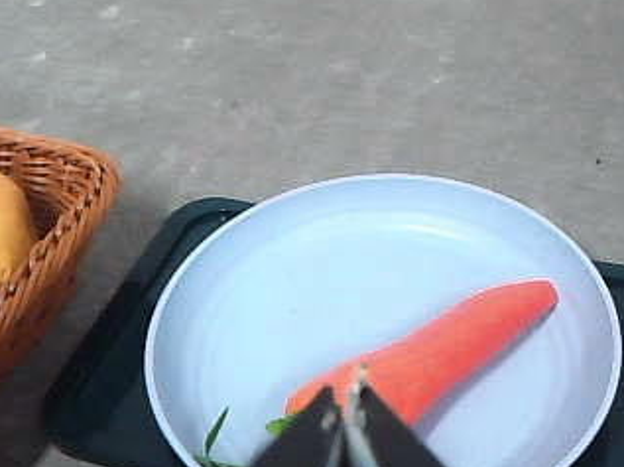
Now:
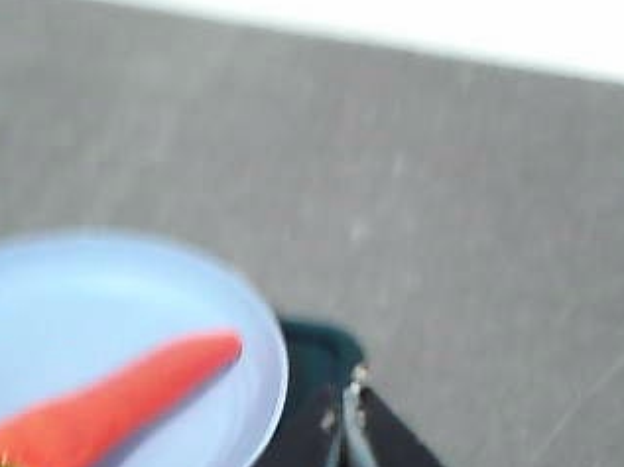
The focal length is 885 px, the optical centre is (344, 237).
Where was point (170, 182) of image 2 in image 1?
[454, 109]
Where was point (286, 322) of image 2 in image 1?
[603, 266]
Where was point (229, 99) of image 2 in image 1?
[510, 13]
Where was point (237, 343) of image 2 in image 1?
[551, 291]
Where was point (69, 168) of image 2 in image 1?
[349, 98]
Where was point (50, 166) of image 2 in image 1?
[330, 96]
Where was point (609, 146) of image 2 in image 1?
out of view
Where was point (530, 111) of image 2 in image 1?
out of view
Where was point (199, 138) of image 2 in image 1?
[482, 59]
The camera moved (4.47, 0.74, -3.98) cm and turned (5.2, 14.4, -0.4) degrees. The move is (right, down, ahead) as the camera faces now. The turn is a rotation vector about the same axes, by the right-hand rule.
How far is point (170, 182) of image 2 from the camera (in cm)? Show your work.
In image 1: (454, 109)
Lens distortion: small
Without the rotation = (454, 109) rotated by (-5.2, -14.4, 0.4) degrees = (231, 191)
Parallax in x = 231 − 170 = 61 px
Pixels from centre = 231 − 344 = -113 px
Depth = (focal length × move right − pixels from centre × move ahead) / parallax = (885 × 4.47 − (-113) × (-3.98)) / 61 = (3955.95 − 449.74) / 61 = 3506.21 / 61 = 57.5 cm
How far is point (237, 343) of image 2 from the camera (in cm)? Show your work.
In image 1: (551, 291)
Lens distortion: small
Without the rotation = (551, 291) rotated by (-5.2, -14.4, 0.4) degrees = (325, 371)
Parallax in x = 325 − 237 = 88 px
Pixels from centre = 325 − 344 = -19 px
Depth = (focal length × move right − pixels from centre × move ahead) / parallax = (885 × 4.47 − (-19) × (-3.98)) / 88 = (3955.95 − 75.62) / 88 = 3880.33 / 88 = 44.1 cm
